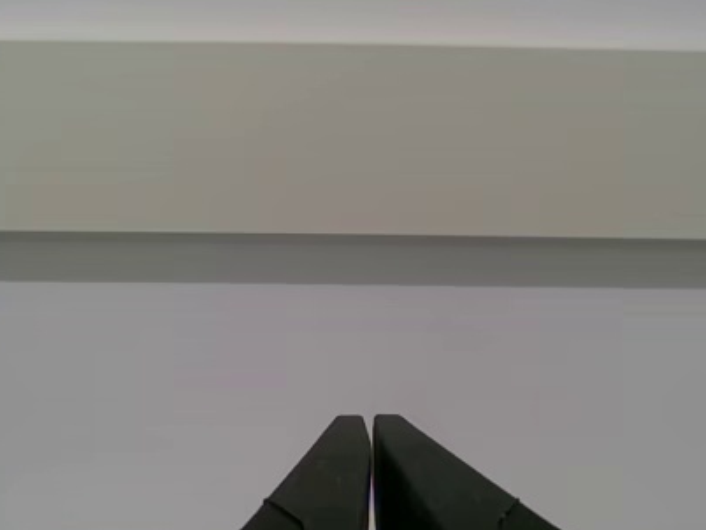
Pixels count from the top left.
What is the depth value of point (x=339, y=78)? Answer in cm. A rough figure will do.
I'd say 43 cm.
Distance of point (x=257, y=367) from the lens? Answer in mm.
Approximately 521 mm.
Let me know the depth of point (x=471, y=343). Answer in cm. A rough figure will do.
53 cm.
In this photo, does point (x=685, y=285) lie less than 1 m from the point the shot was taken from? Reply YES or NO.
YES
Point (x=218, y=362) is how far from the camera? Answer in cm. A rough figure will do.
About 52 cm from the camera.
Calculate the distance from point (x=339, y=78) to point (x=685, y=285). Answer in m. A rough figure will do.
That's roughly 0.30 m.
